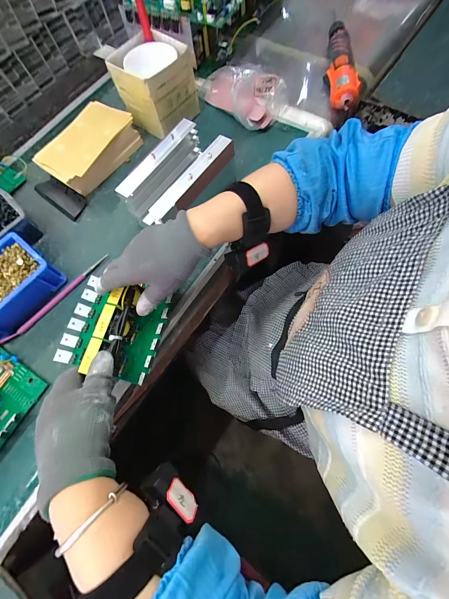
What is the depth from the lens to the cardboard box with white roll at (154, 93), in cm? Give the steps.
Opposite edges: (139, 31), (191, 119)
Physical size across the line of sight ≈ 19.1 cm
Size in pixels = √((191 - 139)² + (119 - 31)²) = 102 px
Focal length ≈ 260 px
Distance from the camera = focal length · physical size / size in pixels = 260 · 19.1 / 102 = 48.7 cm
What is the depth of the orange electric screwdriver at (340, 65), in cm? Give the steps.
Opposite edges: (331, 26), (349, 109)
Physical size across the line of sight ≈ 17.3 cm
Size in pixels = √((349 - 331)² + (109 - 26)²) = 85 px
Distance from the camera = focal length · physical size / size in pixels = 260 · 17.3 / 85 = 52.9 cm
